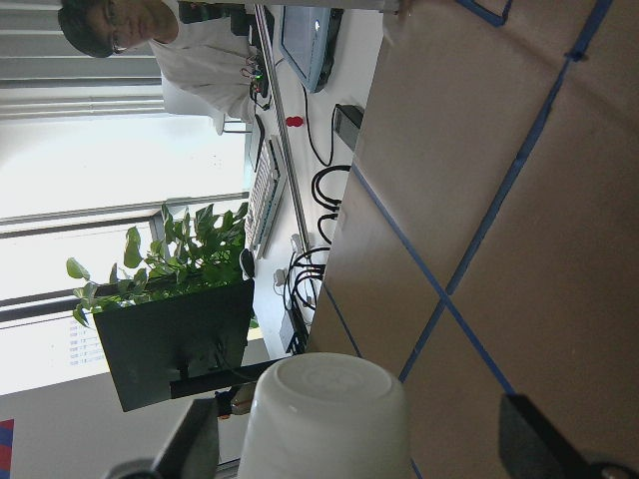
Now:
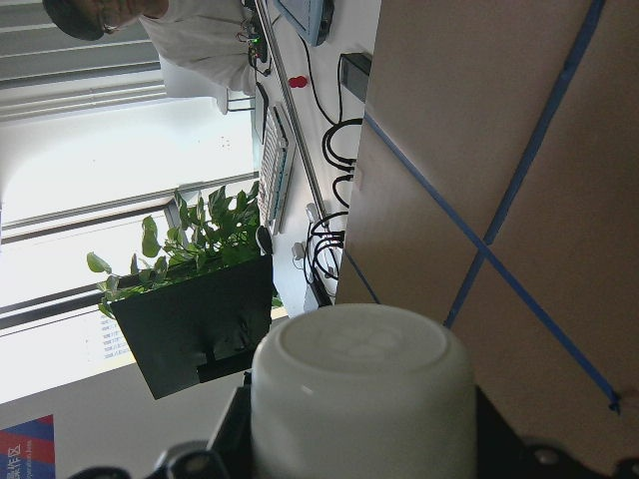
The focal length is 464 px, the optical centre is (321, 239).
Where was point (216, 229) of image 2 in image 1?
[199, 245]
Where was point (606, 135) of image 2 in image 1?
[546, 217]
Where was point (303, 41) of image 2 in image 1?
[302, 86]
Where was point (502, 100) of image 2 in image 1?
[468, 174]
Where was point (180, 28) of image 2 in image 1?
[186, 55]
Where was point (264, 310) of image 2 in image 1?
[241, 333]
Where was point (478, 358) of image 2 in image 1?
[435, 396]
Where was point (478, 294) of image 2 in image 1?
[438, 338]
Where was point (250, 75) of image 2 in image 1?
[249, 105]
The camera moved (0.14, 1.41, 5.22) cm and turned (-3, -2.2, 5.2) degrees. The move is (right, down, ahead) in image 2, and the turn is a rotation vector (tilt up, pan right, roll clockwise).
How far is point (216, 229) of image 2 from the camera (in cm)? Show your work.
Match in image 1: (199, 245)
Lens distortion: small
Corrected for the turn = (199, 245) rotated by (3, 2.2, -5.2) degrees = (218, 231)
Shift in x = 218 − 216 = 2 px, too small to triangulate
Estimated depth ≈ 302.8 cm
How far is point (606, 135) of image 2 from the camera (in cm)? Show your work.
Match in image 1: (546, 217)
Lens distortion: small
Corrected for the turn = (546, 217) rotated by (3, 2.2, -5.2) degrees = (565, 170)
Shift in x = 565 − 606 = -41 px
Pixels from centre = 565 − 321 = 244 px
Depth = (focal length × move right − pixels from centre × move ahead) / shift = (464 × 0.14 − 244 × 5.22) / (-41) = (64.96 − 1273.68) / (-41) = -1208.72 / (-41) = 29.5 cm
